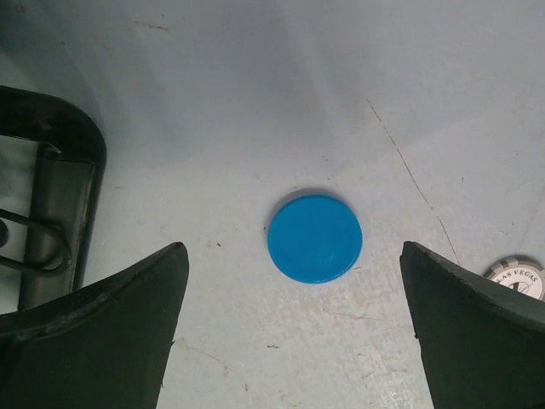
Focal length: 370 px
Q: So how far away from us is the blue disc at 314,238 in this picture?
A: Seen from the camera, the blue disc at 314,238 lies at a depth of 0.192 m.
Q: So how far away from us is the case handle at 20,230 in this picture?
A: Seen from the camera, the case handle at 20,230 lies at a depth of 0.183 m.
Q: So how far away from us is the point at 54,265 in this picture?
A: Seen from the camera, the point at 54,265 lies at a depth of 0.187 m.
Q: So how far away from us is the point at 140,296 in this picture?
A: Seen from the camera, the point at 140,296 lies at a depth of 0.106 m.
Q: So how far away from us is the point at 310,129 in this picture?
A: Seen from the camera, the point at 310,129 lies at a depth of 0.177 m.
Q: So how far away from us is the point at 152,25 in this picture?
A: Seen from the camera, the point at 152,25 lies at a depth of 0.166 m.
